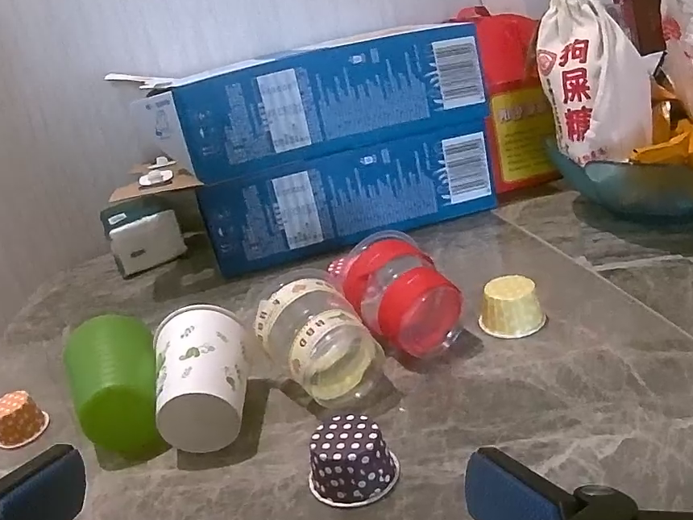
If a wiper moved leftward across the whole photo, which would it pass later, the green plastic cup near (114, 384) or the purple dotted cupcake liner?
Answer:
the green plastic cup
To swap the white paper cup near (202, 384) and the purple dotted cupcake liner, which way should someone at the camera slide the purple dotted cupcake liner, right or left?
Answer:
left
